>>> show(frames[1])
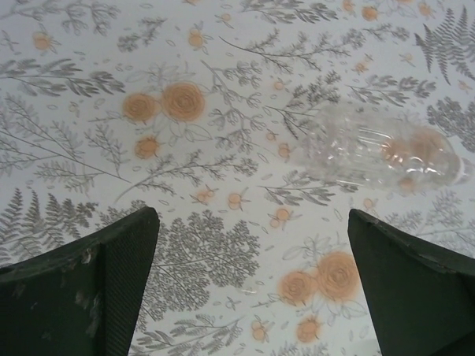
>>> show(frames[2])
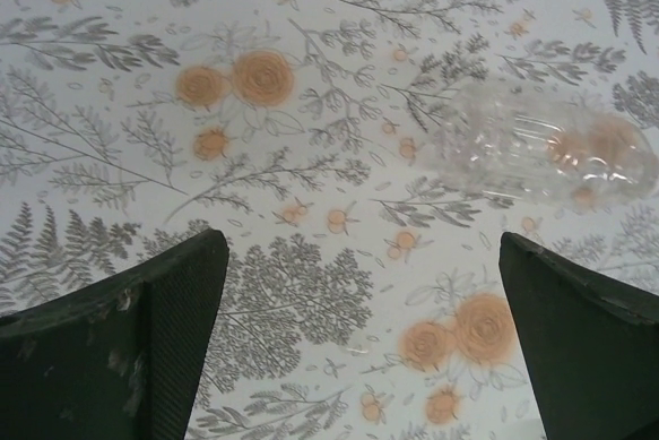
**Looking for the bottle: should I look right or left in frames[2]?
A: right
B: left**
A

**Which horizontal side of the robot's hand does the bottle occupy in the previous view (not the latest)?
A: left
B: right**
B

